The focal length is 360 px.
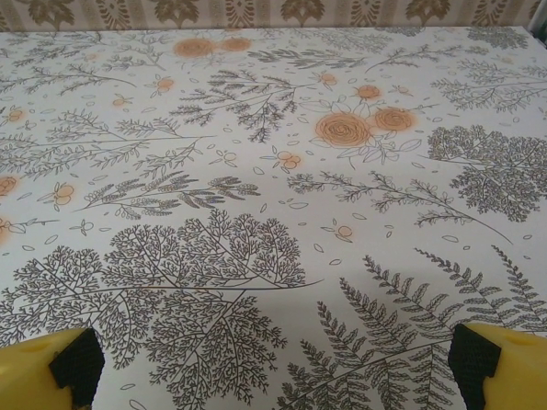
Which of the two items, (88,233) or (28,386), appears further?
(88,233)

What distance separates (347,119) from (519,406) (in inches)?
8.95

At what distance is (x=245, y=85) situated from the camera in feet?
0.992

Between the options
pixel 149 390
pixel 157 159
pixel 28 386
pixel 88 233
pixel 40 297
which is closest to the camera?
pixel 28 386

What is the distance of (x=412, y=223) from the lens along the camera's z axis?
207 millimetres

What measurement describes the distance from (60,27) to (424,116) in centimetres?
40.2

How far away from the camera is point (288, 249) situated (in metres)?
0.196

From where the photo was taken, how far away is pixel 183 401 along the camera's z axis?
0.147 meters

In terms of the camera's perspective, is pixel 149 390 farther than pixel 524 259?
No

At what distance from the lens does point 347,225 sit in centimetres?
20.7

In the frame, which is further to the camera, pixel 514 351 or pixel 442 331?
pixel 442 331

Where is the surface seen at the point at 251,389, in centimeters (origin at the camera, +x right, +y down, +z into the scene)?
(-0.9, 7.8, 15.0)

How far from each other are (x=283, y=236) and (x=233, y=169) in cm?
6.3

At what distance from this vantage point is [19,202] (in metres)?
0.219

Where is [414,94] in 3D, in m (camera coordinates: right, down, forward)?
(0.115, -0.091, 0.294)

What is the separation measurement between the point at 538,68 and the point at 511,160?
0.471 ft

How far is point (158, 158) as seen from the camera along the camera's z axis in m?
0.244

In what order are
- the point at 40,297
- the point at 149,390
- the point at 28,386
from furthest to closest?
1. the point at 40,297
2. the point at 149,390
3. the point at 28,386

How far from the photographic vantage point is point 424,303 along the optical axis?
17.5 centimetres

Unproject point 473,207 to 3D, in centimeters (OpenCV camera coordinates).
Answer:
(12.1, 0.1, 21.5)

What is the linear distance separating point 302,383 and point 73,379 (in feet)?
0.323

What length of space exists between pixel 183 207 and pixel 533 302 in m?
0.193

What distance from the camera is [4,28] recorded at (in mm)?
400
